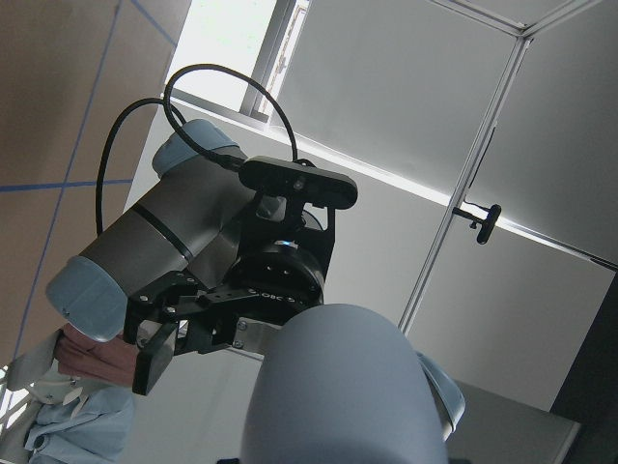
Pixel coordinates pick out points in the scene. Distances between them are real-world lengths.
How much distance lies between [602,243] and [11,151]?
113.79 inches

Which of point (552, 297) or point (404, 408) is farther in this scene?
point (552, 297)

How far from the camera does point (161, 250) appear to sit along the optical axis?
0.433m

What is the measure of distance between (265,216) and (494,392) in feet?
8.944

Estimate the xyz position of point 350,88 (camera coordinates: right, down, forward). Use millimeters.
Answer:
(222, -788, 2428)

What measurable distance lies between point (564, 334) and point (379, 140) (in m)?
1.563

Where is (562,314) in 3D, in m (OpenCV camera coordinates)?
(1.464, 0.466, 2.585)

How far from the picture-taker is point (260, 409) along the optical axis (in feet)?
0.456

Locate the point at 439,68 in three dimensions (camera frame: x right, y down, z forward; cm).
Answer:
(70.4, -89.2, 241.2)

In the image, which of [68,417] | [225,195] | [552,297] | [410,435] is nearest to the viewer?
[410,435]

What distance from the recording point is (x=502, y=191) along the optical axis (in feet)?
8.327

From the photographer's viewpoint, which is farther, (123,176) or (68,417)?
(68,417)

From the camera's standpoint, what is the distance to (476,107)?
2451mm

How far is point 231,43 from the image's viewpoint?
8.516 ft

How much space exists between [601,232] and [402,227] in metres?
1.186

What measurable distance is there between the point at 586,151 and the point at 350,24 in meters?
1.496

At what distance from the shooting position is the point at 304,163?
1.265 ft

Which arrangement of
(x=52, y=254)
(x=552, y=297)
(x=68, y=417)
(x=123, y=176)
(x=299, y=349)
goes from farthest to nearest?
1. (x=552, y=297)
2. (x=68, y=417)
3. (x=123, y=176)
4. (x=52, y=254)
5. (x=299, y=349)

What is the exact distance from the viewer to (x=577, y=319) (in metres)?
2.592

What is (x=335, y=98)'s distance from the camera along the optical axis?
243.8 centimetres

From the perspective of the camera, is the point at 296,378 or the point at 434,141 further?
the point at 434,141

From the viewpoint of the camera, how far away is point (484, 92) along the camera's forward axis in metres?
2.440

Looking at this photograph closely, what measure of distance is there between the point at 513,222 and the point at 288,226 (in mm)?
2513
